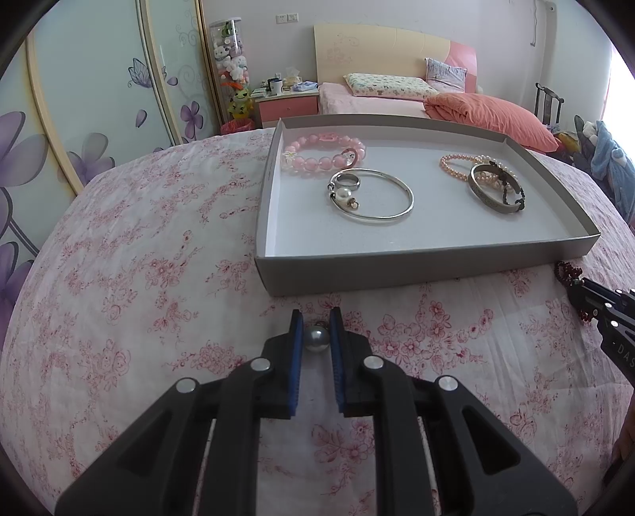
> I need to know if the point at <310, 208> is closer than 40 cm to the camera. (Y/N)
Y
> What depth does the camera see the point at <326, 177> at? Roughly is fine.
21 cm
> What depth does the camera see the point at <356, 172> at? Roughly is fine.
22 cm
